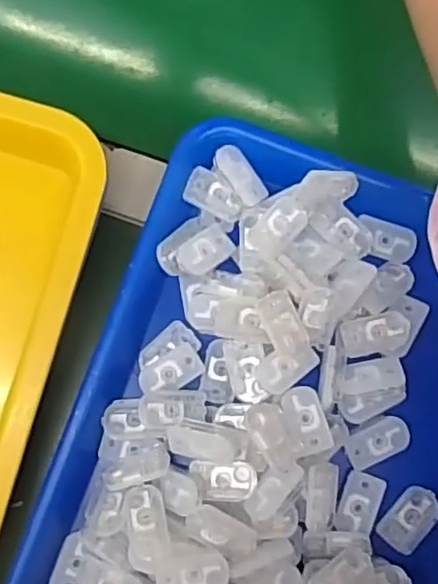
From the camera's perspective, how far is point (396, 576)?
0.328 meters

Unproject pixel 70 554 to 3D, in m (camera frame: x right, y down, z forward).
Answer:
(-0.084, 0.148, 0.335)

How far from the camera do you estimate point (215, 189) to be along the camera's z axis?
1.204ft

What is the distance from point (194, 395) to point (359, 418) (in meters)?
0.095

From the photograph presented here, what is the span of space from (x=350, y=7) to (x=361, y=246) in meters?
0.201

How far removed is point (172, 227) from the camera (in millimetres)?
366

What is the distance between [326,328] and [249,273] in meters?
0.054

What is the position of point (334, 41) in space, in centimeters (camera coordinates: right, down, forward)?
(8.4, -18.2, 48.0)

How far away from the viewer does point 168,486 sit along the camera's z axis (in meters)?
0.330

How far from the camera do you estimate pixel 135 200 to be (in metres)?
0.386

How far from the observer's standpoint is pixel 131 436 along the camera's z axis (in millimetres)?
341

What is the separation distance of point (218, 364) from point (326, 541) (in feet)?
0.376

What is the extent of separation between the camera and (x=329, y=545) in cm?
33.0

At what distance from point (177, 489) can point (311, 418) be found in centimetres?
8.3

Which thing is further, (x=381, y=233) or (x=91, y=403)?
(x=381, y=233)

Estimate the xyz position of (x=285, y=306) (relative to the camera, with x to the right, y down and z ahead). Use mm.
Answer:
(36, 8, 337)

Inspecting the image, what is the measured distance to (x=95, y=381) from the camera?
1.114ft

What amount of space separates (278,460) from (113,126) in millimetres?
329

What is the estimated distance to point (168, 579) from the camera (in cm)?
30.1
